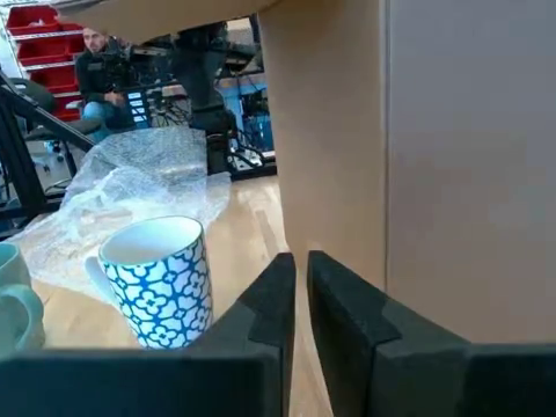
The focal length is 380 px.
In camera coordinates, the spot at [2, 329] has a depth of 30.7 cm.
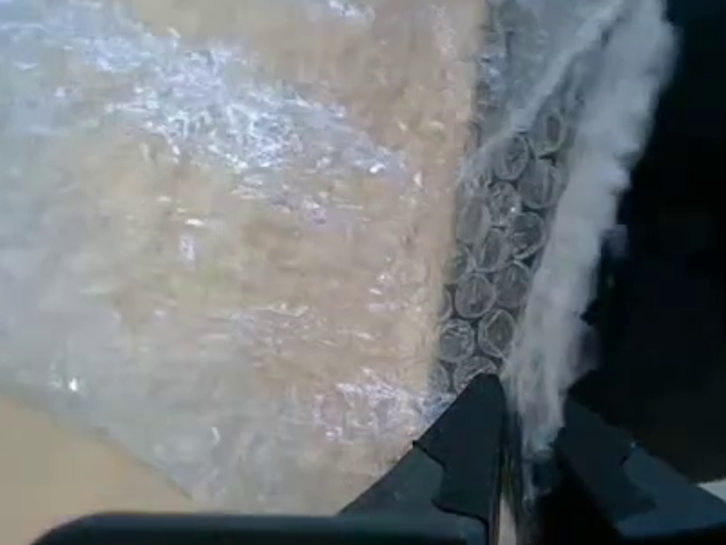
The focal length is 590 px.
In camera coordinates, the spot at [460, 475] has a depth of 6.4 cm.
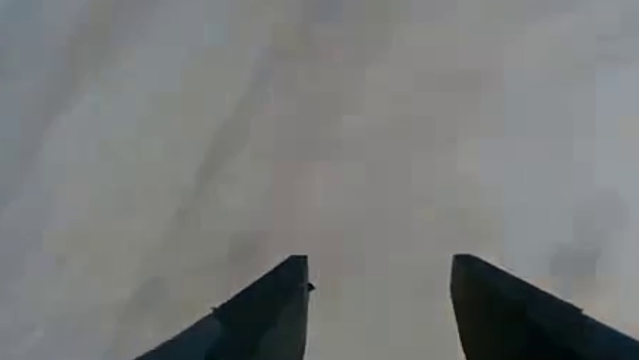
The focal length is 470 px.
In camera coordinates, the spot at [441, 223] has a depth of 15.2 cm.
